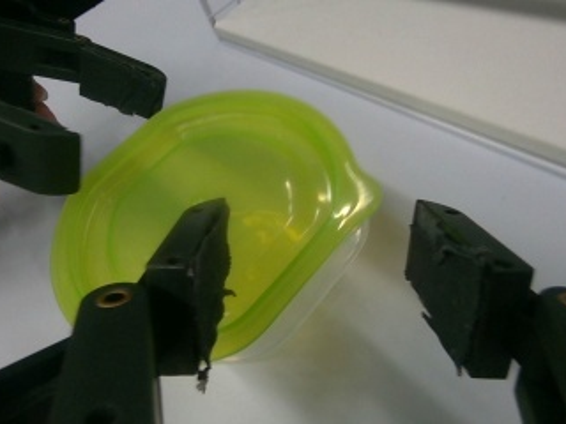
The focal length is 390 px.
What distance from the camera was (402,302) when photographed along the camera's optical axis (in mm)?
152

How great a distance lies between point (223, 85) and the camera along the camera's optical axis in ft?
0.881

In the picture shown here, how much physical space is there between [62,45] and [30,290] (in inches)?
5.14

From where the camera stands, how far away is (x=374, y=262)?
165mm

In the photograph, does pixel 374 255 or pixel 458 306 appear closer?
pixel 458 306

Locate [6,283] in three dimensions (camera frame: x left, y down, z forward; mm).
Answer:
(158, 41, 216)

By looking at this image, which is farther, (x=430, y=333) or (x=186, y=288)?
(x=430, y=333)

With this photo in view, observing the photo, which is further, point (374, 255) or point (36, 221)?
point (36, 221)

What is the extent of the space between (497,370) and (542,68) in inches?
6.59

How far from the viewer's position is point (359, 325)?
0.151 metres

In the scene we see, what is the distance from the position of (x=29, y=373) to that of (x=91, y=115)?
0.905ft

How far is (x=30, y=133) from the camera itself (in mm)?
109

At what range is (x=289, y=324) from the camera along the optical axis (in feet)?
0.522

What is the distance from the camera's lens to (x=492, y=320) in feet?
0.235

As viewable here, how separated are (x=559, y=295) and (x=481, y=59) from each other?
16.8 centimetres

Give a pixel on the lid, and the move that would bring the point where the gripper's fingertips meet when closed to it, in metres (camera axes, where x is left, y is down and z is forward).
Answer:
(188, 170), offset (0.044, -0.024, 0.034)

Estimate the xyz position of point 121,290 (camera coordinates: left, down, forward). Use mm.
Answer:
(29, 14, 69)

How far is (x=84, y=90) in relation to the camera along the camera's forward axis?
7.00 inches
